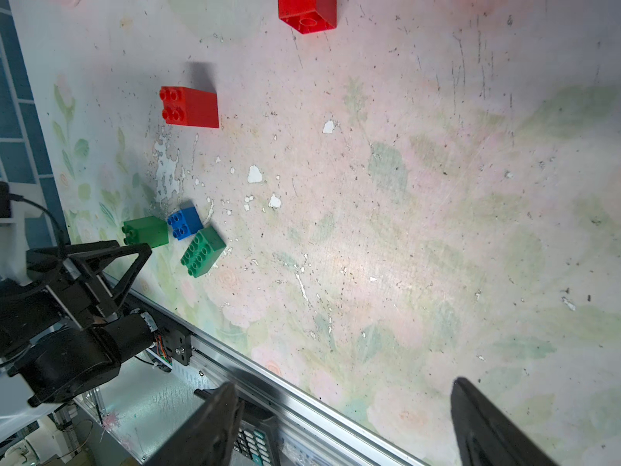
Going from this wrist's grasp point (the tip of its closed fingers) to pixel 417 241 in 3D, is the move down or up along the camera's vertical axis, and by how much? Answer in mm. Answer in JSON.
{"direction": "up", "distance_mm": 46}

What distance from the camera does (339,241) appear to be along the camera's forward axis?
260 millimetres

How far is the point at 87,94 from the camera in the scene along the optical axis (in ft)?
1.37

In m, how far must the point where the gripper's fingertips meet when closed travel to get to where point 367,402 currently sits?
0.25

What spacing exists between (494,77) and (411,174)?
3.12 inches

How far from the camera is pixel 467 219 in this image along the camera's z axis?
0.638ft

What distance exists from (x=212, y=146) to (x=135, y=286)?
1.070ft

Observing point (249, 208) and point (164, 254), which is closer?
point (249, 208)

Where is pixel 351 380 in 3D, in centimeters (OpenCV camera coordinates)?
(4.9, 16.1, 29.8)

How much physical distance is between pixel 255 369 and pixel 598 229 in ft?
1.32

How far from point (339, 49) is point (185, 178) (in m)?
0.24

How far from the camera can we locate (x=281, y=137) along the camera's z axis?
0.27 m

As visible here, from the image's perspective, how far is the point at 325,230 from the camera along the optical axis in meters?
0.27

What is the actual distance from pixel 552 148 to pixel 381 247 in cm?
13.8

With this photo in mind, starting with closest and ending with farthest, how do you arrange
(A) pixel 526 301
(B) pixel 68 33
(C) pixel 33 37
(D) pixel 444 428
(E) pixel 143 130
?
(A) pixel 526 301 → (D) pixel 444 428 → (E) pixel 143 130 → (B) pixel 68 33 → (C) pixel 33 37

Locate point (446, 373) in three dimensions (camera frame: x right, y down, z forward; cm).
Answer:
(13.1, 12.5, 23.5)

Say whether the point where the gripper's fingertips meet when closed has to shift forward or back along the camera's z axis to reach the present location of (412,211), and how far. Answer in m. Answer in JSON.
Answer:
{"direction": "forward", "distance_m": 0.123}

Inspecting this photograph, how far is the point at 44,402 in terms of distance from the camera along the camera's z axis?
35.5 cm

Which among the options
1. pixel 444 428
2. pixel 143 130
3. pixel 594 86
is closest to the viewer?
pixel 594 86

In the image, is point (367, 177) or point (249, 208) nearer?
point (367, 177)

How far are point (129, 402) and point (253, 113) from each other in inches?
28.95

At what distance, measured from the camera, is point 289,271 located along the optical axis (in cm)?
30.4

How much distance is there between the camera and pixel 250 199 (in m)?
0.31

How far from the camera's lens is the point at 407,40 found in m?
0.19

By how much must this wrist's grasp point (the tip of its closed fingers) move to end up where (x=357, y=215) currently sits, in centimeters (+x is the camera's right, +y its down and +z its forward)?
(3.4, -6.8, 15.0)

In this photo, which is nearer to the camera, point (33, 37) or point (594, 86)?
point (594, 86)

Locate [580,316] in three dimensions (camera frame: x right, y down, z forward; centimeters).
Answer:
(19.8, 5.7, 17.0)
